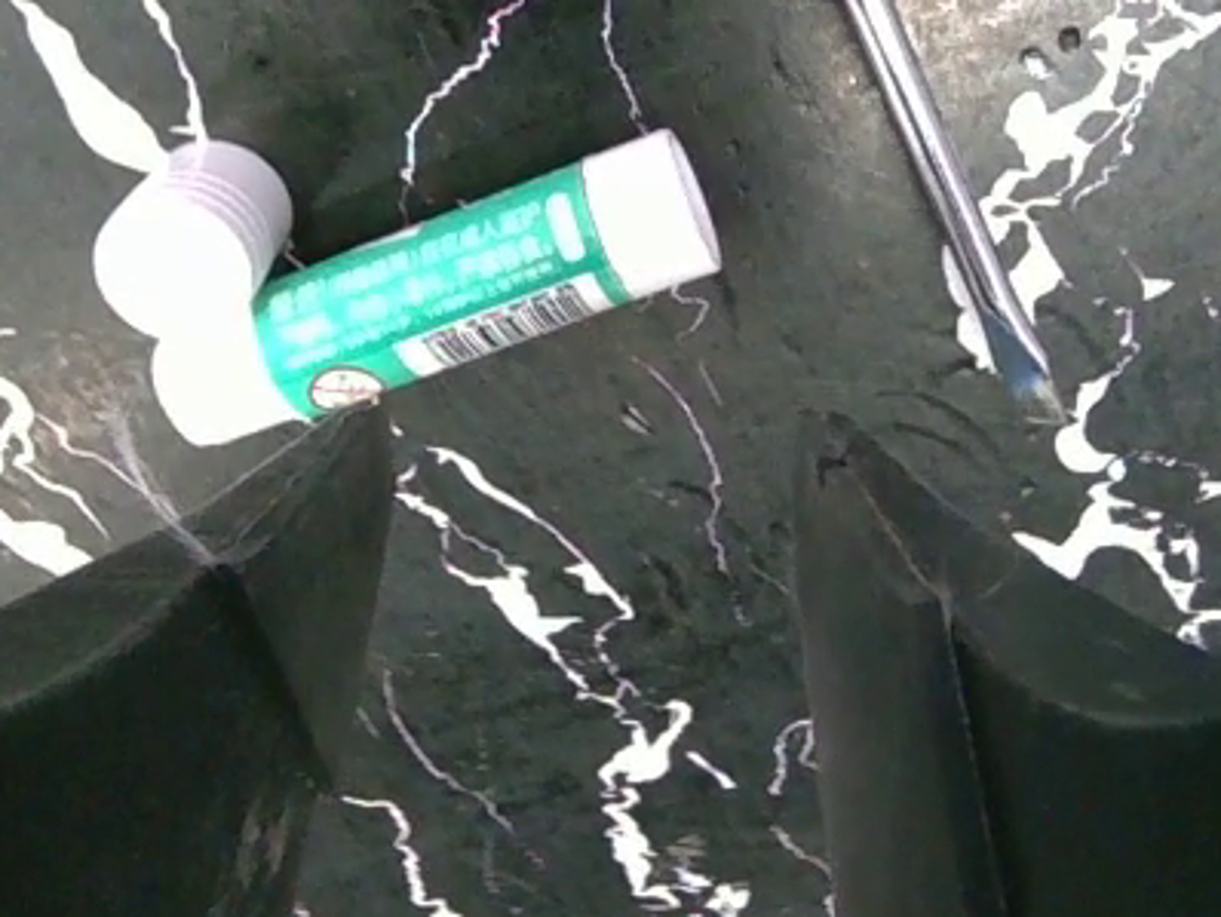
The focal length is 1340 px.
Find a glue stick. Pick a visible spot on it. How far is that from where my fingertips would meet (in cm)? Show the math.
Where the fingertips would meet: pixel (582, 441), depth ~ 14.9 cm
Glue stick: pixel (581, 240), depth ~ 16.5 cm
Ahead = object depth - fingertip depth = 16.5 - 14.9 = 1.6 cm
Right of the fingertips ~ -0.1 cm
Down from the fingertips ~ -2.3 cm
Straight-line distance = sqrt(ahead**2 + right**2 + down**2) = sqrt(1.6**2 + (-0.1)**2 + (-2.3)**2) = 2.8 cm
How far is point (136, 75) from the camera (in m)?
0.174
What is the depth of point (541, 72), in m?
0.175
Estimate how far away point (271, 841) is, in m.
0.099
